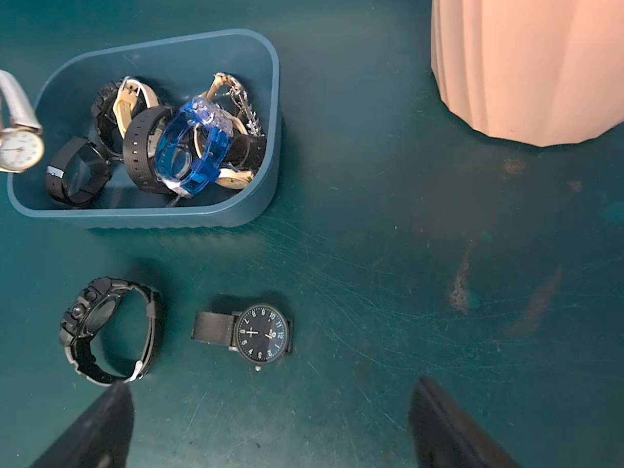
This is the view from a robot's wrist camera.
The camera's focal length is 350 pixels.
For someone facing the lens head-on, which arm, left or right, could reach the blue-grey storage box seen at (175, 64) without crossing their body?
Right

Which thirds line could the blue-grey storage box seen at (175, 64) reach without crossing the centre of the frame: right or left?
Left

